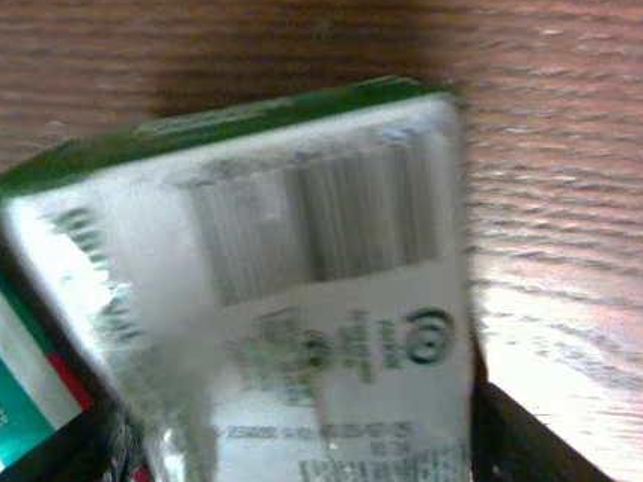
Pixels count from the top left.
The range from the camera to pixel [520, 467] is 0.074 metres.
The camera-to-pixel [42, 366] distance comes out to 0.091 metres.
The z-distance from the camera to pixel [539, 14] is 0.076 metres.
